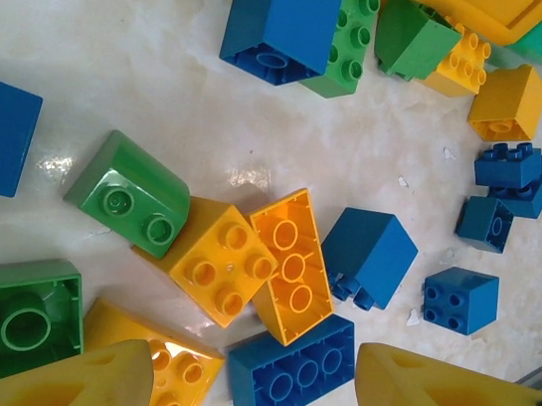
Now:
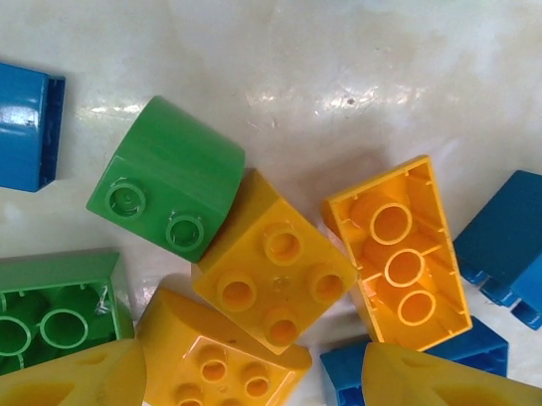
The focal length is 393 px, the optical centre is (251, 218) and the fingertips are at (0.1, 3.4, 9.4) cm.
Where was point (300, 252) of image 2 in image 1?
[246, 243]
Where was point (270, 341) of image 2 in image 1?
[223, 313]
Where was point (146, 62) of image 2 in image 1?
[109, 103]
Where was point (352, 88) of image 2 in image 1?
[252, 143]
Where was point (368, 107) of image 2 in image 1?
[261, 157]
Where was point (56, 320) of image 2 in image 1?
[18, 321]
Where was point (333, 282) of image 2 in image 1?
[266, 264]
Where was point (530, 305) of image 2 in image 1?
[366, 290]
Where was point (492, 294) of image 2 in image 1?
[344, 285]
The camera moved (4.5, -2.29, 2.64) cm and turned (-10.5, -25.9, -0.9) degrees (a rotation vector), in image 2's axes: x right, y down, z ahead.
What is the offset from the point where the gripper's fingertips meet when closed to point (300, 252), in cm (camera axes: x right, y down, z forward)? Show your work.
Same point in image 1: (246, 243)
Lens distortion: small
Without the rotation = (246, 243) rotated by (10.5, 25.9, 0.9) degrees = (437, 170)
Parallax in x = 437 − 300 = 137 px
Pixels from centre = 437 − 251 = 186 px
Depth = (focal length × move right − pixels from centre × move ahead) ÷ parallax = (393 × 4.5 − 186 × 2.64) ÷ 137 = (1768.5 − 491.04) ÷ 137 = 1277.46 ÷ 137 = 9.3 cm
Right of the camera = (x − centre x) × depth ÷ focal length = (300 − 251) × 9.3 ÷ 393 = 1.2 cm
Down from the camera = (y − centre y) × depth ÷ focal length = (252 − 218) × 9.3 ÷ 393 = 0.8 cm
Offset = (right, down, depth) − fingertips = (1.2, 0.8, 9.3) − (0.1, 3.4, 9.4) = (1.1, -2.6, -0.1) cm
Would the fingertips close on that exact spot? no
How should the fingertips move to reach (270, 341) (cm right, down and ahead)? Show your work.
Same point in image 1: (223, 313)
Lens distortion: small
Without the rotation = (223, 313) rotated by (10.5, 25.9, 0.9) degrees = (406, 243)
Parallax in x = 406 − 270 = 136 px
Pixels from centre = 406 − 251 = 155 px
Depth = (focal length × move right − pixels from centre × move ahead) ÷ parallax = (393 × 4.5 − 155 × 2.64) ÷ 136 = (1768.5 − 409.2) ÷ 136 = 1359.3 ÷ 136 = 10.0 cm
Right of the camera = (x − centre x) × depth ÷ focal length = (270 − 251) × 10.0 ÷ 393 = 0.5 cm
Down from the camera = (y − centre y) × depth ÷ focal length = (341 − 218) × 10.0 ÷ 393 = 3.1 cm
Offset = (right, down, depth) − fingertips = (0.5, 3.1, 10.0) − (0.1, 3.4, 9.4) = (0.4, -0.3, 0.6) cm
Would the fingertips close on that exact spot? maybe
